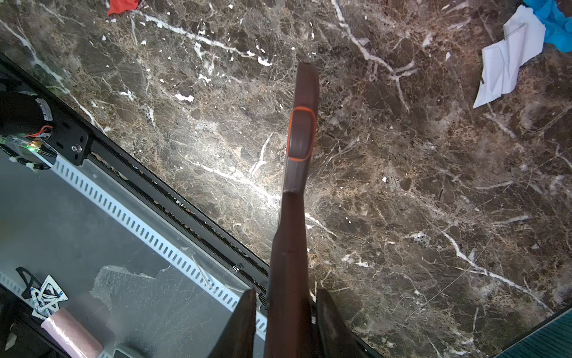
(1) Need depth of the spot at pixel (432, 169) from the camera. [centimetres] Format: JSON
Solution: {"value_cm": 27.8}
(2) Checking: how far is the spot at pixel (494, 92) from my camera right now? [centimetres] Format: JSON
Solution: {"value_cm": 23.7}
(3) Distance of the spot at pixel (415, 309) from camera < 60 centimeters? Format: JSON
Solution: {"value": true}
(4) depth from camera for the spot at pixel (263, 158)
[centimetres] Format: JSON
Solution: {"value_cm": 31.5}
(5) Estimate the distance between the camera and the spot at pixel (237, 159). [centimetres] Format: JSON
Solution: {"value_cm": 32.2}
